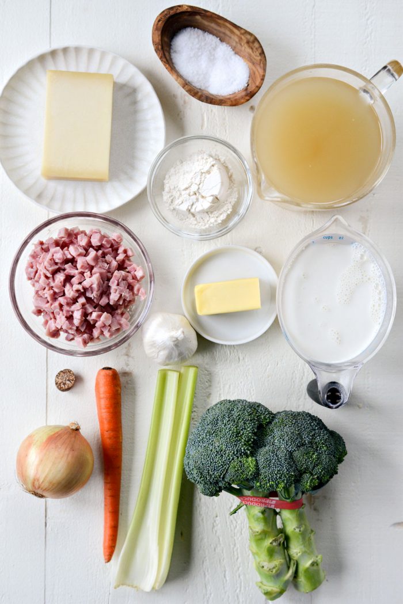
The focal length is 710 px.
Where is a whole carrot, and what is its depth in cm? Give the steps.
Position in the image: (109, 452)
Edges: (107, 367), (109, 559)
Apparent size = sqrt((109 - 107)^2 + (559 - 367)^2) = 192 px
True size: about 18.4 cm
Depth = focal length * true size / apparent size = 710 * 18.4 / 192 = 68.0 cm
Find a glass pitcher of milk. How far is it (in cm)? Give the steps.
Position in the image: (335, 306)
Edges: (331, 407), (339, 217)
Apparent size = sqrt((339 - 331)^2 + (407 - 217)^2) = 190 px
True size: about 17.4 cm
Depth = focal length * true size / apparent size = 710 * 17.4 / 190 = 65.0 cm
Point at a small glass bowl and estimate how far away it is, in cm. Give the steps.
Position in the image: (27, 291)
Edges: (23, 325), (135, 236)
Apparent size = sqrt((135 - 23)^2 + (325 - 236)^2) = 143 px
True size: about 13.5 cm
Depth = focal length * true size / apparent size = 710 * 13.5 / 143 = 67.0 cm
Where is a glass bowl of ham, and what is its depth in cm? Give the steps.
Position in the image: (82, 283)
Edges: (23, 327), (139, 241)
Apparent size = sqrt((139 - 23)^2 + (327 - 241)^2) = 144 px
True size: about 12.7 cm
Depth = focal length * true size / apparent size = 710 * 12.7 / 144 = 62.6 cm
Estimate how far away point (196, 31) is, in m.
0.68
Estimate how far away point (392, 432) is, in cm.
69.9
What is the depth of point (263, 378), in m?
0.70
